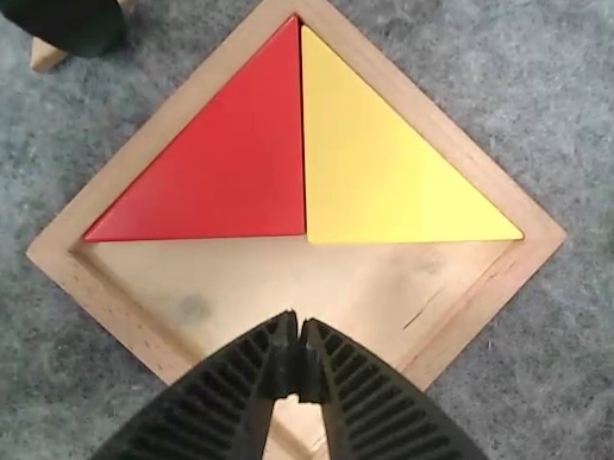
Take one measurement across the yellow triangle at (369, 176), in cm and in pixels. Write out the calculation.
Actual size ≈ 4.8 cm
Edge pixels: (309, 239), (413, 131)
Size in pixels = √((413 - 309)² + (239 - 131)²) = 150 px
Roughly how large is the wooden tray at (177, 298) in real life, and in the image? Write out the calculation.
Actual size ≈ 12.2 cm
Edge pixels: (165, 382), (431, 103)
Size in pixels = √((431 - 165)² + (382 - 103)²) = 385 px
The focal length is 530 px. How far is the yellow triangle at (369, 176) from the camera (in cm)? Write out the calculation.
Distance = focal length · actual size / size in pixels = 530 · 4.8 / 150 = 17.0 cm
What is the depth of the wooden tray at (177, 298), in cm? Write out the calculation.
Distance = focal length · actual size / size in pixels = 530 · 12.2 / 385 = 16.8 cm
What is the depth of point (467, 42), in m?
0.180
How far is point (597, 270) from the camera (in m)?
0.182
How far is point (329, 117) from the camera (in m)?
0.169
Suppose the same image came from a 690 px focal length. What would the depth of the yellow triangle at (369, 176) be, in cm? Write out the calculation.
Distance = focal length · actual size / size in pixels = 690 · 4.8 / 150 = 22.1 cm
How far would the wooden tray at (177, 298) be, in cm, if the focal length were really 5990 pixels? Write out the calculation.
Distance = focal length · actual size / size in pixels = 5990 · 12.2 / 385 = 189.8 cm
